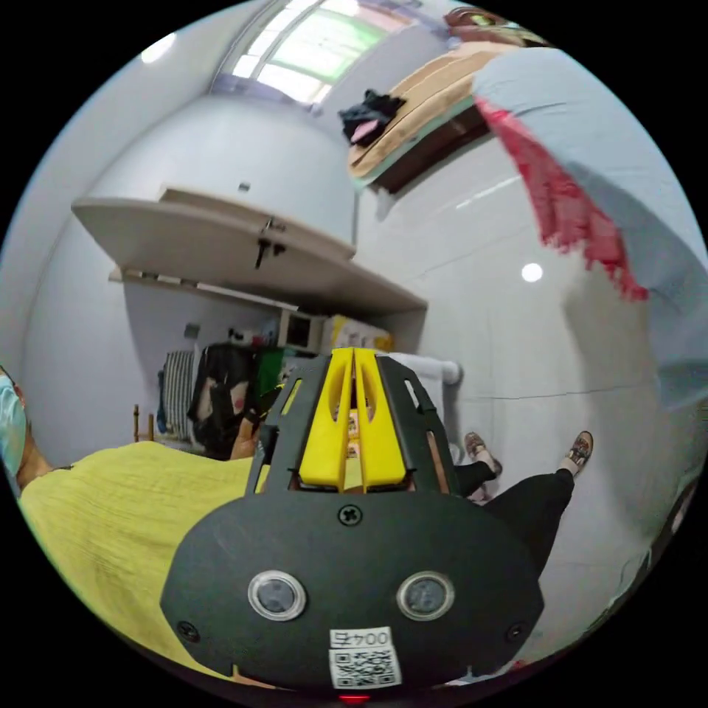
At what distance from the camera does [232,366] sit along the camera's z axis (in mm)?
1165

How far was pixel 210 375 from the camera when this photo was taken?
1087 mm
